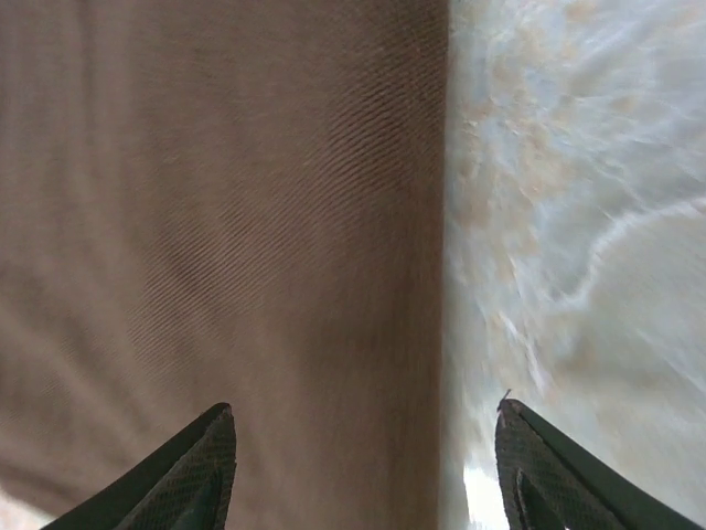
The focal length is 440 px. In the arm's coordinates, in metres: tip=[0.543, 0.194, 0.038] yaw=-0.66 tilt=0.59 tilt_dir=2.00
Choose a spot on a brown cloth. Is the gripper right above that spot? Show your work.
Brown cloth: at (222, 171)
Spot straight below the gripper: (419, 374)
Error right in the image ≈ -0.059 m
Error up in the image ≈ 0.057 m
Image right, in the arm's axes = (cos(yaw), sin(yaw)) = (cos(-0.66), sin(-0.66)) = (0.790, -0.613)
Image up, in the arm's axes = (-sin(yaw), cos(yaw)) = (0.613, 0.790)
Move = error right * image right + error up * image up = -0.059 * (0.790, -0.613) + 0.057 * (0.613, 0.790) = (-0.012, 0.081) m
Target = tip + move = (0.543, 0.194) + (-0.012, 0.081) = (0.531, 0.275) m
Distance to move = sqrt((-0.012)^2 + 0.081^2) = 0.082 m
Lined up (within 0.02 m)? 0.082 >= 0.02, so no
